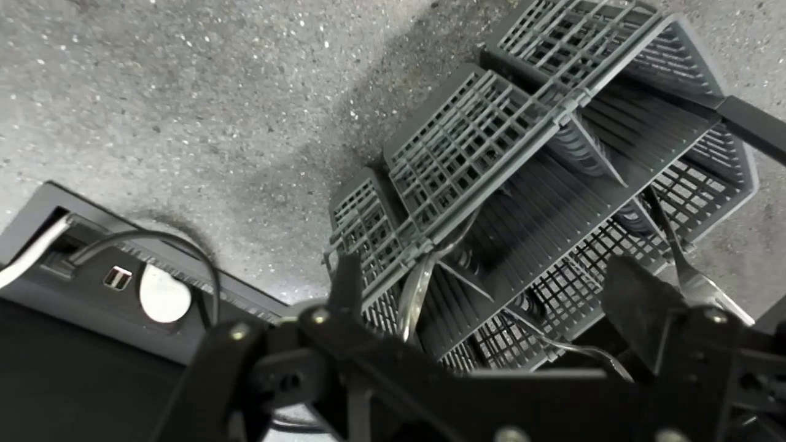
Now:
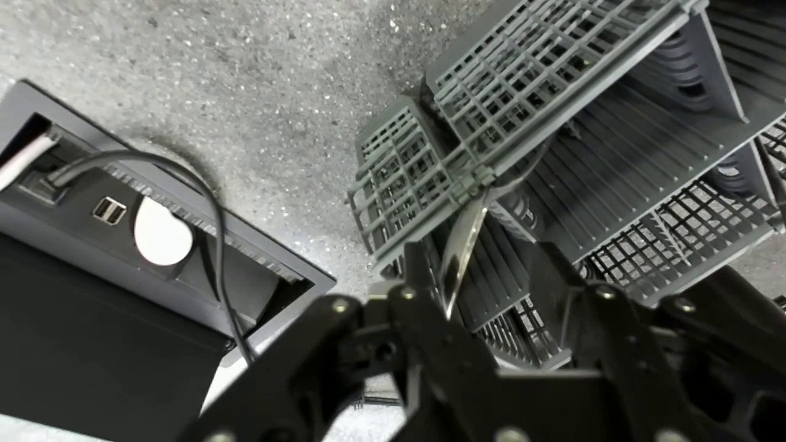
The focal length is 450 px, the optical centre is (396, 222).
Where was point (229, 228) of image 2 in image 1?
[224, 285]
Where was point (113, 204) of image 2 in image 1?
[120, 272]
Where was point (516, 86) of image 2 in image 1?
[449, 169]
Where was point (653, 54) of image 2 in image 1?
[552, 138]
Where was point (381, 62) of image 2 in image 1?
[346, 143]
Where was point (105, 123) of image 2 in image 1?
[117, 209]
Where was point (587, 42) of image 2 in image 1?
[496, 139]
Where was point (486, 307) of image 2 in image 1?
[442, 342]
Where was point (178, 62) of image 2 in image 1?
[177, 157]
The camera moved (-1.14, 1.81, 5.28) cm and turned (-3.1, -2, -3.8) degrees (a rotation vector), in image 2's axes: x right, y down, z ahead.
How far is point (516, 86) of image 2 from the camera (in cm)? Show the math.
Same point in image 1: (449, 169)
Lens distortion: small
Without the rotation = (449, 169) rotated by (3.1, 2, 3.8) degrees = (470, 148)
Parallax in y = 148 − 86 = 62 px
Pixels from centre = 148 − 222 = -74 px
Depth = (focal length × move down − pixels from centre × move ahead) ÷ parallax = (450 × 1.81 − (-74) × 5.28) ÷ 62 = (814.5 − (-390.72)) ÷ 62 = 1205.22 ÷ 62 = 19.4 cm
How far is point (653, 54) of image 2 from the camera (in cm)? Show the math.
Same point in image 1: (552, 138)
Lens distortion: small
Without the rotation = (552, 138) rotated by (3.1, 2, 3.8) degrees = (578, 123)
Parallax in x = 578 − 653 = -75 px
Pixels from centre = 578 − 396 = 182 px
Depth = (focal length × move right − pixels from centre × move ahead) ÷ parallax = (450 × (-1.14) − 182 × 5.28) ÷ (-75) = (-513 − 960.96) ÷ (-75) = -1473.96 ÷ (-75) = 19.7 cm
